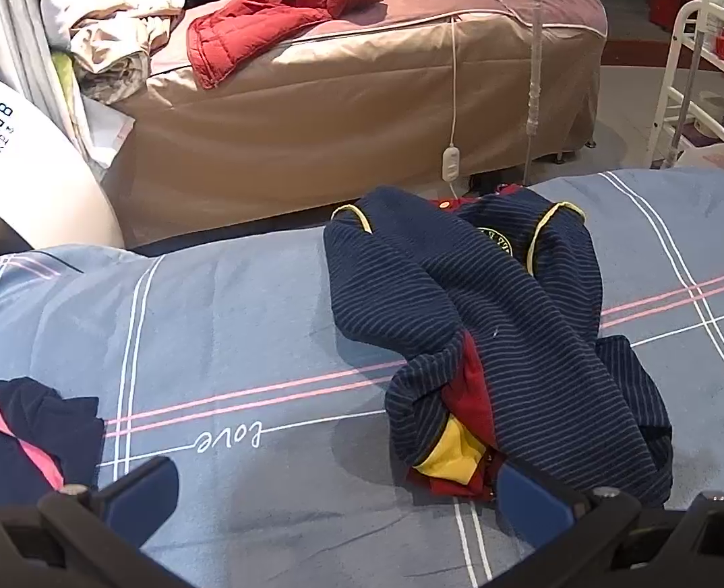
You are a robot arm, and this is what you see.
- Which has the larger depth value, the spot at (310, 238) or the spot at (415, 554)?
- the spot at (310, 238)
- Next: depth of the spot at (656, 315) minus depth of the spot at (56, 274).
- approx. -179mm
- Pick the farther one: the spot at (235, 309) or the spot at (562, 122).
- the spot at (562, 122)
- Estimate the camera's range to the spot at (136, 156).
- approx. 1129mm
